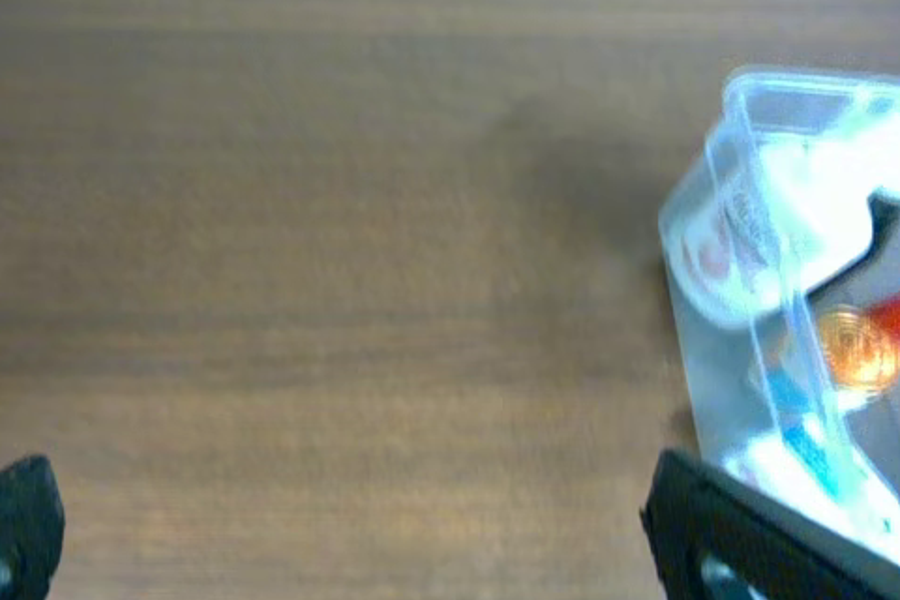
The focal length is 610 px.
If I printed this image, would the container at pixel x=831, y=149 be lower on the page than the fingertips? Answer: No.
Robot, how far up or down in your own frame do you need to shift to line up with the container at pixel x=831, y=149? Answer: 0.2 inches up.
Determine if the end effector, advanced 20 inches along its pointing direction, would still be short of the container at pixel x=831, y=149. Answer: No.
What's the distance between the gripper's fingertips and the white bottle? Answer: I estimate 10.3 inches.
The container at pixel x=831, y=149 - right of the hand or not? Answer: Yes.
